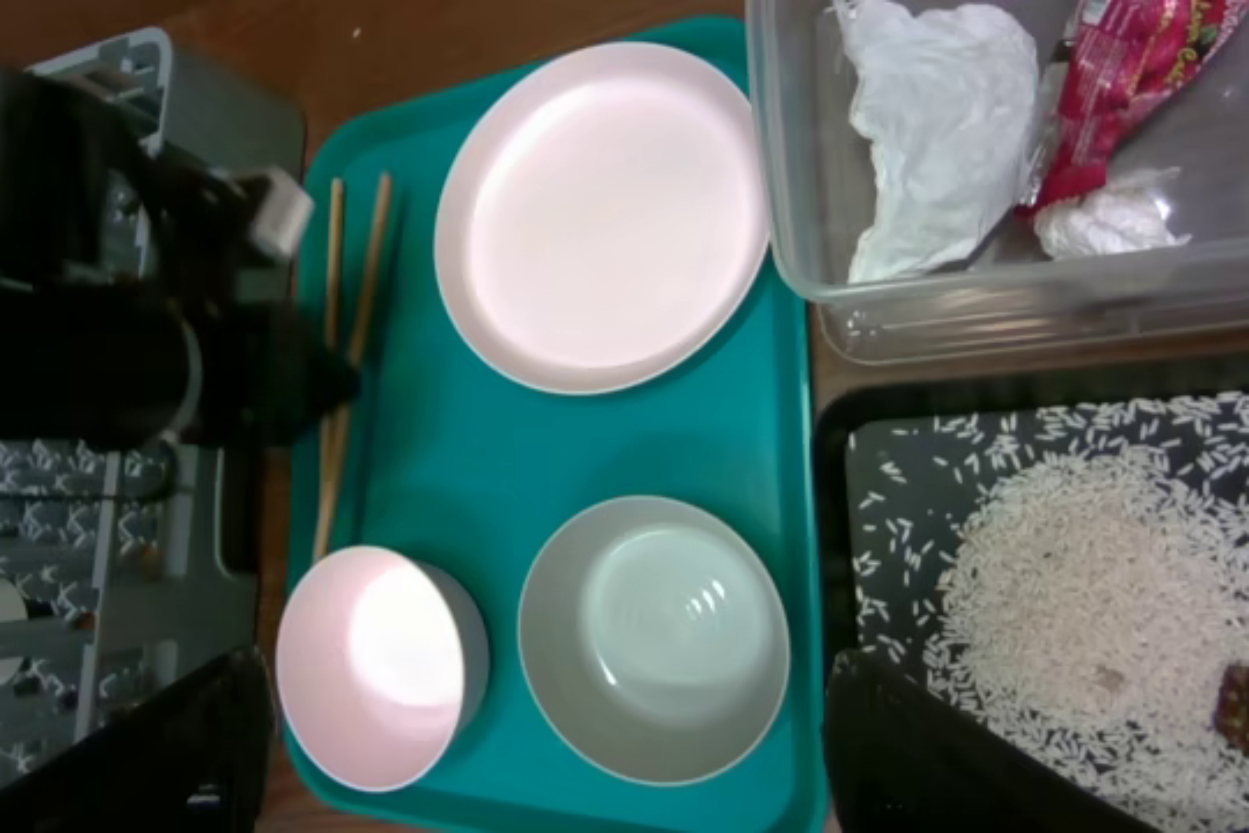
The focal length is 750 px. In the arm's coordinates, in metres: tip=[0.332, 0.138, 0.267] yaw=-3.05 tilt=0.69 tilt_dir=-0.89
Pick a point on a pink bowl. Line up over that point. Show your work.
Pink bowl: at (382, 644)
Where the gripper would land: (797, 564)
Offset right in the picture ≈ -0.225 m
Offset up in the picture ≈ -0.053 m
Picture right, in the arm's axes = (cos(yaw), sin(yaw)) = (cos(-3.05), sin(-3.05)) = (-0.996, -0.091)
Picture up, in the arm's axes = (-sin(yaw), cos(yaw)) = (0.091, -0.996)
Move = offset right · picture right + offset up · picture up = -0.225 · (-0.996, -0.091) + (-0.053) · (0.091, -0.996) = (0.219, 0.073) m
Goal = tip + move = (0.332, 0.138) + (0.219, 0.073) = (0.551, 0.211) m
Distance to move = √(0.219² + 0.073²) = 0.231 m
Lined up before the move (within 0.02 m)? 0.231 ≥ 0.02, so no
